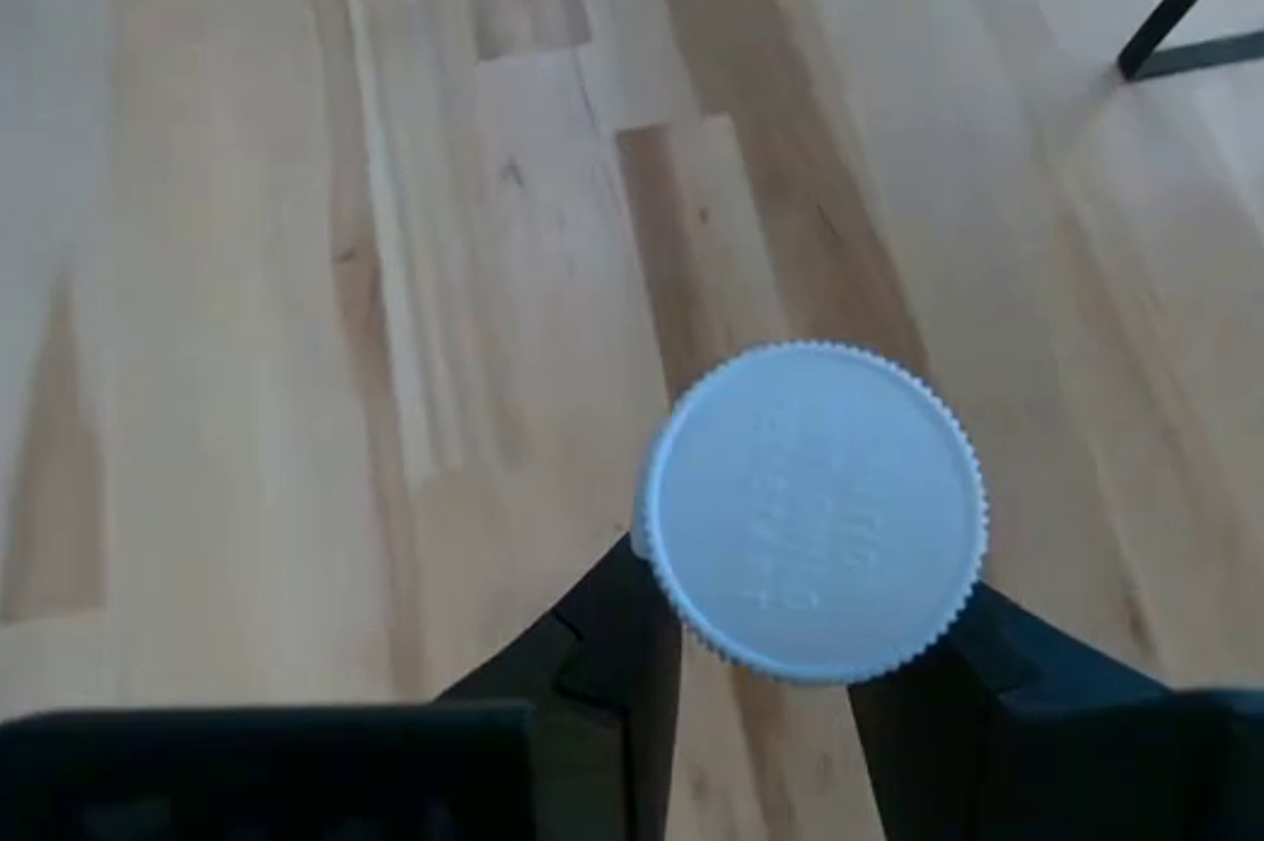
1. What's the camera depth reading for the white cap @ 808,511? Answer in cm. No need to be exact. Digits only.
6
2. How broad is the white cap @ 808,511? Answer in cm. No need to be exact. Digits only.
3
